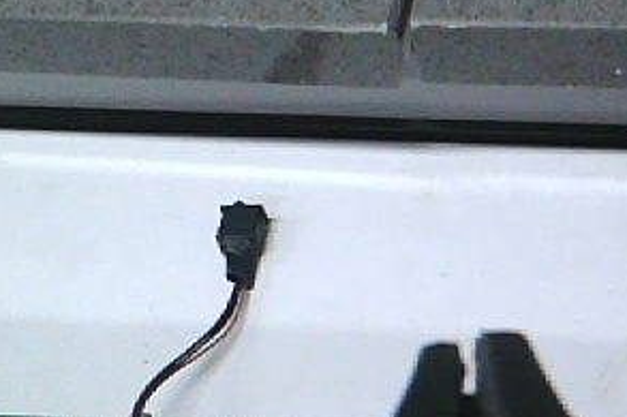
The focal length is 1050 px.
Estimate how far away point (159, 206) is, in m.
0.521
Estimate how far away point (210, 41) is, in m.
0.469
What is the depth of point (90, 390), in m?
0.463
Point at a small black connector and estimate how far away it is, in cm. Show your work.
Location: (245, 223)
Edges: (232, 280), (247, 204)
Apparent span = √((247 - 232)² + (280 - 204)²) = 77 px
True span ≈ 3.7 cm
Distance = focal length × true span / apparent span = 1050 × 3.7 / 77 = 50.5 cm
